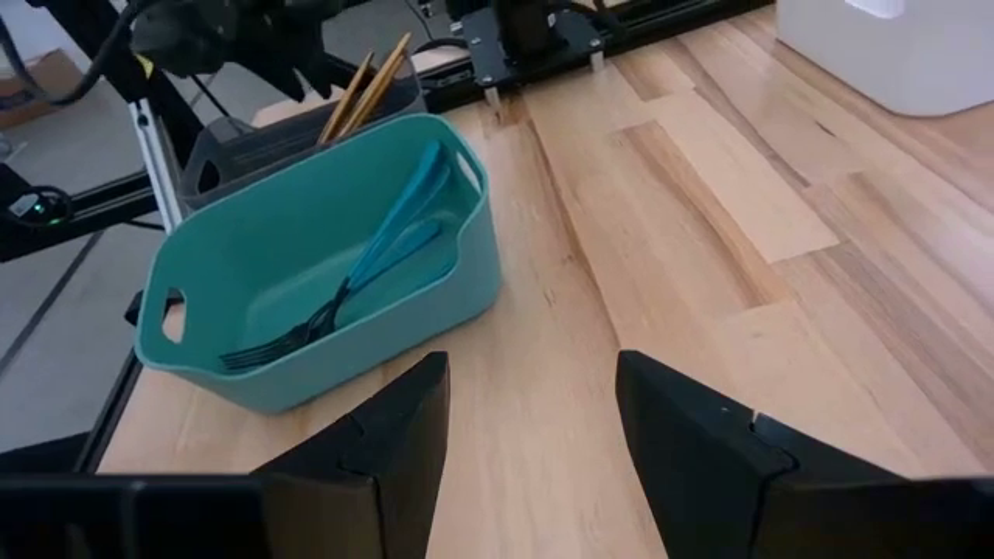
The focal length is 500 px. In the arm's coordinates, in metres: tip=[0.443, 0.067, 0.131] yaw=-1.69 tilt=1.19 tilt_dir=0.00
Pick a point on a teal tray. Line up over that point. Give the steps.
Teal tray: at (312, 264)
Where the gripper would land: below the image
Offset right in the image ≈ -0.187 m
Offset up in the image ≈ 0.216 m
Image right, in the arm's axes = (cos(yaw), sin(yaw)) = (cos(-1.69), sin(-1.69)) = (-0.119, -0.993)
Image up, in the arm's axes = (-sin(yaw), cos(yaw)) = (0.993, -0.119)
Move = offset right × image right + offset up × image up = -0.187 × (-0.119, -0.993) + 0.216 × (0.993, -0.119) = (0.237, 0.160) m
Target = tip + move = (0.443, 0.067) + (0.237, 0.160) = (0.680, 0.227) m
Length of the move = √(0.237² + 0.160²) = 0.286 m
Already lined up (within 0.02 m)? 0.286 ≥ 0.02, so no
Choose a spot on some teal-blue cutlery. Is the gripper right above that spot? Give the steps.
Teal-blue cutlery: at (396, 225)
Where the gripper would land: below the image
Offset right in the image ≈ -0.106 m
Offset up in the image ≈ 0.205 m
Image right, in the arm's axes = (cos(yaw), sin(yaw)) = (cos(-1.69), sin(-1.69)) = (-0.119, -0.993)
Image up, in the arm's axes = (-sin(yaw), cos(yaw)) = (0.993, -0.119)
Move = offset right × image right + offset up × image up = -0.106 × (-0.119, -0.993) + 0.205 × (0.993, -0.119) = (0.216, 0.081) m
Target = tip + move = (0.443, 0.067) + (0.216, 0.081) = (0.659, 0.148) m
Length of the move = √(0.216² + 0.081²) = 0.231 m
Lined up (within 0.02 m)? 0.231 ≥ 0.02, so no
